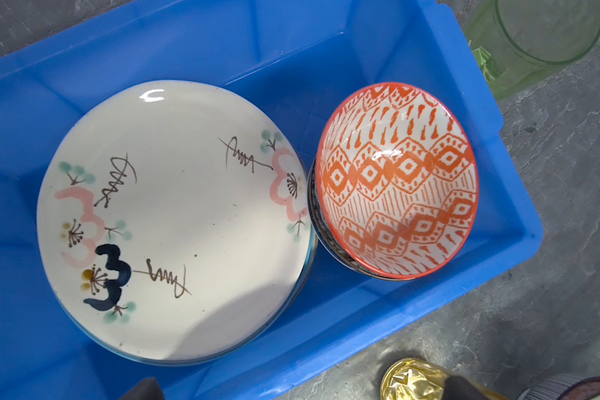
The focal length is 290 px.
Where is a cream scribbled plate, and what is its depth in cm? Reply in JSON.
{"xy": [176, 238], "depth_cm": 23.2}
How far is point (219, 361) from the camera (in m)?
0.246
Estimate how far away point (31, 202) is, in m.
0.257
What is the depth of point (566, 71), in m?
0.307
